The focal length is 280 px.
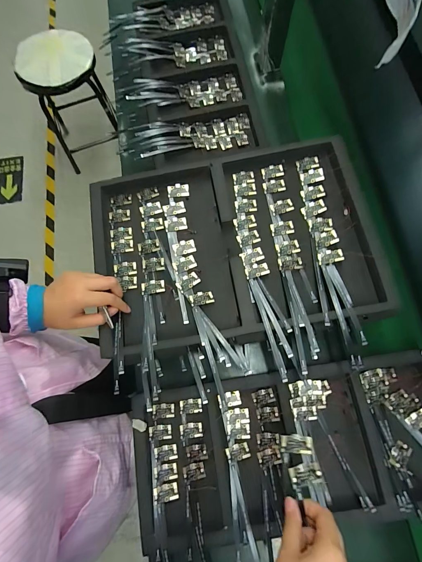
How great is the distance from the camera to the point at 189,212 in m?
0.499

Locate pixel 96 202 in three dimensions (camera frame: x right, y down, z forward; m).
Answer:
(-0.205, -0.139, 0.510)

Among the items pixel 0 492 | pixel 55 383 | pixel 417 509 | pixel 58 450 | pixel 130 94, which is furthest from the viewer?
pixel 130 94

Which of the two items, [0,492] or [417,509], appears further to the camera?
[417,509]

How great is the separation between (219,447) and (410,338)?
13.94 inches

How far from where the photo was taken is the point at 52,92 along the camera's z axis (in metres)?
1.118

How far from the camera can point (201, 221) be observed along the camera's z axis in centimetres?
49.1

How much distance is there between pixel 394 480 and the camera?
16.27 inches

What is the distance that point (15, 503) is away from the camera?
7.43 inches

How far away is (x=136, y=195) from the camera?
0.506 metres

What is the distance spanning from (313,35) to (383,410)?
28.47 inches

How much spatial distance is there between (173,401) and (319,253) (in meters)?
0.340

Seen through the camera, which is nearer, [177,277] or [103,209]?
[177,277]

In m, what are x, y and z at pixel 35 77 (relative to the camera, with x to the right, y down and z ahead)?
(-0.699, -0.806, 1.142)

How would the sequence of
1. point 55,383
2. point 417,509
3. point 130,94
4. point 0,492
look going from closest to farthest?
point 0,492, point 55,383, point 417,509, point 130,94

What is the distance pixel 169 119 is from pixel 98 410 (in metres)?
0.554

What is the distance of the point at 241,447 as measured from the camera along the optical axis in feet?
1.458

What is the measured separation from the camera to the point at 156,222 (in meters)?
0.488

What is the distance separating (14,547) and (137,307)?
0.978ft

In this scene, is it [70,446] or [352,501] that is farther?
[352,501]

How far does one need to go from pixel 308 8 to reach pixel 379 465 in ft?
2.671

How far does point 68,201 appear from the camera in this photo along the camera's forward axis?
154.7cm

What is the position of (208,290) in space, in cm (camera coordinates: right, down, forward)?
(-0.4, 1.6, 44.7)
